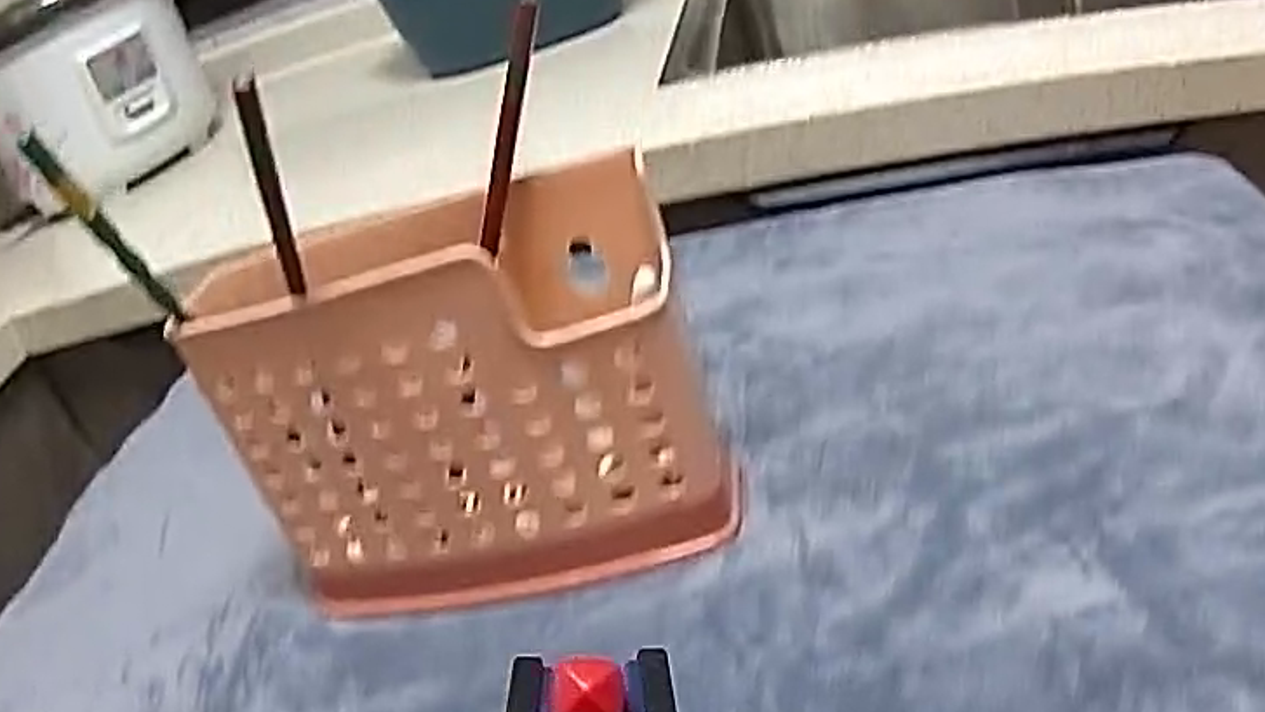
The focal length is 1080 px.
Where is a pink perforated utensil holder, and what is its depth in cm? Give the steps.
Pixel: (456, 430)
Opposite edges: (397, 213), (512, 595)
Span in the image = √((512 - 397)² + (595 - 213)²) = 399 px
True span ≈ 15.6 cm
Depth = focal length × true span / span in the image = 1080 × 15.6 / 399 = 42.2 cm
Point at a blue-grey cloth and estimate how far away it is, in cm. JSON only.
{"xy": [1112, 611], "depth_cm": 31.1}
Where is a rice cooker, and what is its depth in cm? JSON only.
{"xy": [87, 61], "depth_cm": 92.1}
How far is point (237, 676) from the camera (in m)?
0.431
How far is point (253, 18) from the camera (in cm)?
129.1
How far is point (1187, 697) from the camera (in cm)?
27.8
